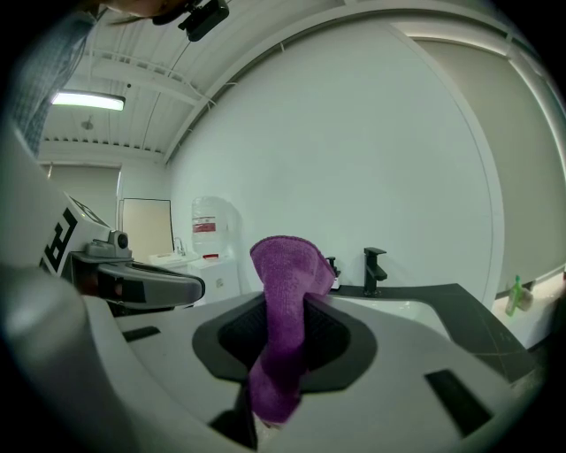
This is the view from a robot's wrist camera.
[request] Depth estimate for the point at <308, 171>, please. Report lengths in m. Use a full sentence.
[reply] Seen from the camera, the point at <308, 171> lies at a depth of 0.676 m.
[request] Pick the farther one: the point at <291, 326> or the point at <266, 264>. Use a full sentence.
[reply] Of the point at <291, 326> and the point at <266, 264>, the more distant from the viewpoint is the point at <266, 264>.
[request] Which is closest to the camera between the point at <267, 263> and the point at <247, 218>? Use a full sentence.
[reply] Of the point at <247, 218> and the point at <267, 263>, the one nearer the lens is the point at <267, 263>.
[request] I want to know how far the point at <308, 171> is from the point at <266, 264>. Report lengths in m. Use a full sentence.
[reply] The direct distance between the point at <308, 171> and the point at <266, 264> works out to 0.677 m.
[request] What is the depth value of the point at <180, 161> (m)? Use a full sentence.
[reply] The point at <180, 161> sits 1.818 m from the camera.
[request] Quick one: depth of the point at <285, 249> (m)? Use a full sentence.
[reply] The distance from the camera to the point at <285, 249> is 0.096 m.
